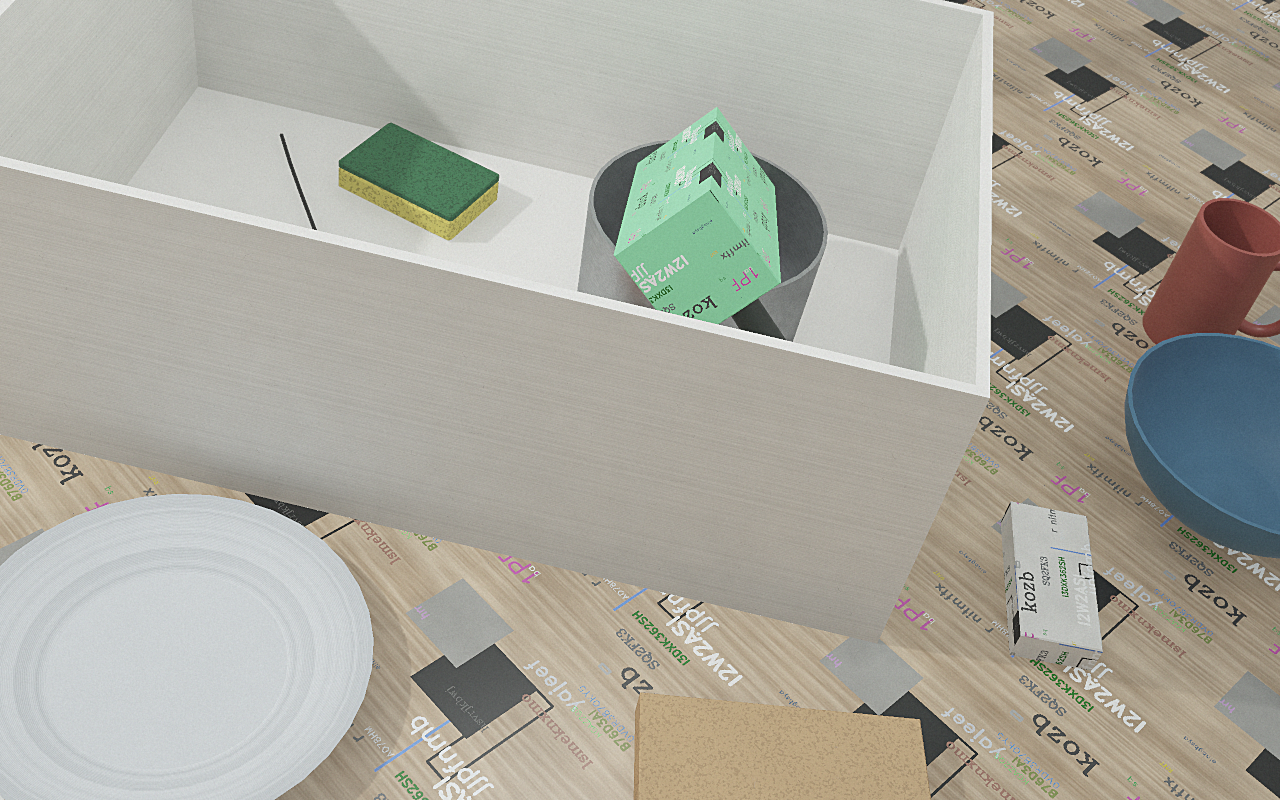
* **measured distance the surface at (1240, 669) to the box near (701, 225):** 453 mm.
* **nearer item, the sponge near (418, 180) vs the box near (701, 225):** The box.
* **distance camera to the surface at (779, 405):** 790 mm.
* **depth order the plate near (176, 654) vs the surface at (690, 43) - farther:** The surface at (690, 43).
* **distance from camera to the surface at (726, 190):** 887 mm.
